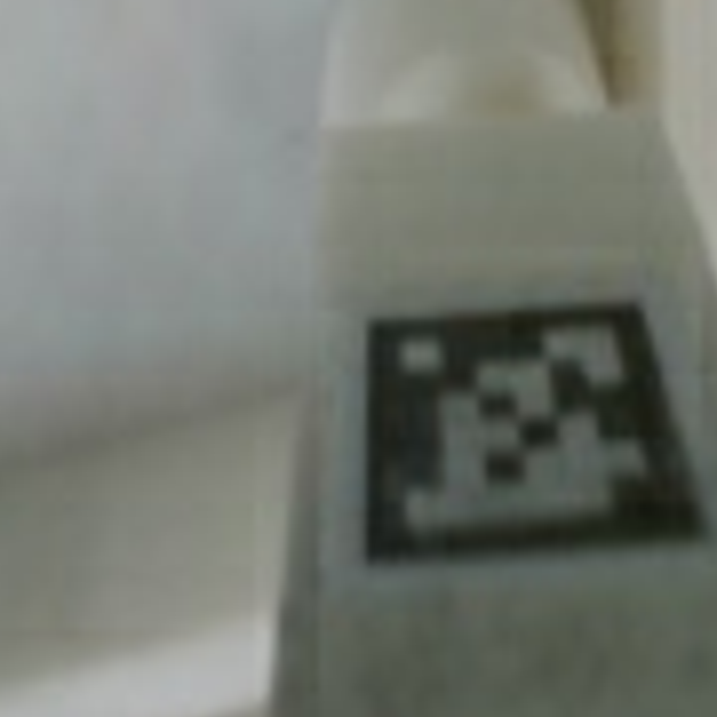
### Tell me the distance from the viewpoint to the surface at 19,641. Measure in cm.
Depth: 14.6 cm.

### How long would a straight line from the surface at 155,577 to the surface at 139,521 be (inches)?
It comes to 0.3 in.

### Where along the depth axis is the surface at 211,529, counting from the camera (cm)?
The depth is 15.0 cm.

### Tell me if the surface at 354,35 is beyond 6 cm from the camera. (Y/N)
Y

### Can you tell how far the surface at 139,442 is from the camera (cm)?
I'd say 16.0 cm.

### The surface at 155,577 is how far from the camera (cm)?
Around 14.7 cm.

